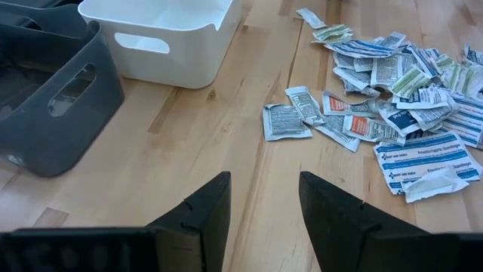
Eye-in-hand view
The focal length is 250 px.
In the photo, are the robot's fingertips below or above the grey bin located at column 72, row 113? In the photo, the robot's fingertips are below the grey bin located at column 72, row 113.
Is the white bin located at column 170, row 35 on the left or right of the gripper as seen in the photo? For the white bin located at column 170, row 35, it's left.
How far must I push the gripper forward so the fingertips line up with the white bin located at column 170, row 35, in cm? Looks like 14.1 cm.
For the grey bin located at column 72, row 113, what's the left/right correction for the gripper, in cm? Should be 14.9 cm to the left.
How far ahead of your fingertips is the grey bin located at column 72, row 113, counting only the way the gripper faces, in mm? It's 96 mm.
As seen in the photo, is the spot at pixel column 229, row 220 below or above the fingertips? In the photo, the spot at pixel column 229, row 220 is below the fingertips.
